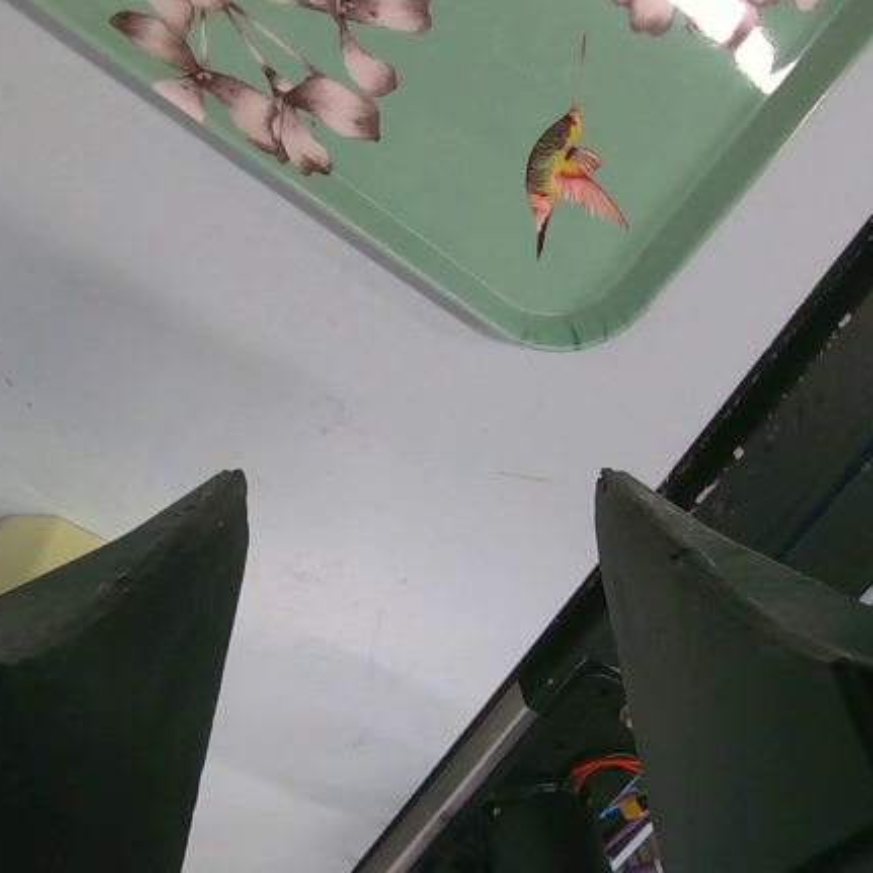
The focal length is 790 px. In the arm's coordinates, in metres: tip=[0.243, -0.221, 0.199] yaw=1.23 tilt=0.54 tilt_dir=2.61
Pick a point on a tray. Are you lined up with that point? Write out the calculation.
Tray: at (533, 94)
Where the gripper would land: (373, 280)
Gap right in the picture ≈ 0.063 m
Gap up in the picture ≈ 0.071 m
Picture right, in the arm's axes = (cos(yaw), sin(yaw)) = (cos(1.23), sin(1.23)) = (0.334, 0.942)
Picture up, in the arm's axes = (-sin(yaw), cos(yaw)) = (-0.942, 0.334)
Move = gap right × picture right + gap up × picture up = 0.063 × (0.334, 0.942) + 0.071 × (-0.942, 0.334) = (-0.046, 0.083) m
Goal = tip + move = (0.243, -0.221) + (-0.046, 0.083) = (0.197, -0.138) m
Distance to move = √((-0.046)² + 0.083²) = 0.095 m
Lined up (within 0.02 m)? 0.095 ≥ 0.02, so no
